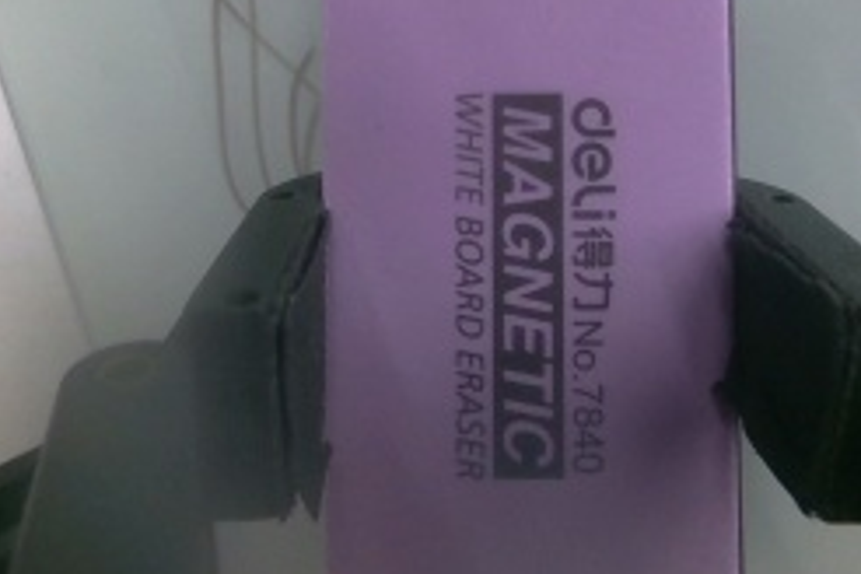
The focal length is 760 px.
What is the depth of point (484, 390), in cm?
7.8
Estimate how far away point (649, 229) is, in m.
0.078
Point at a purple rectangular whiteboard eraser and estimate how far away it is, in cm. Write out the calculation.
Pixel: (530, 103)
Opposite edges: (329, 224), (724, 217)
Apparent size = √((724 - 329)² + (224 - 217)²) = 395 px
Real size ≈ 4.1 cm
Depth = focal length × real size / apparent size = 760 × 4.1 / 395 = 7.9 cm
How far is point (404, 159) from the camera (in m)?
0.080
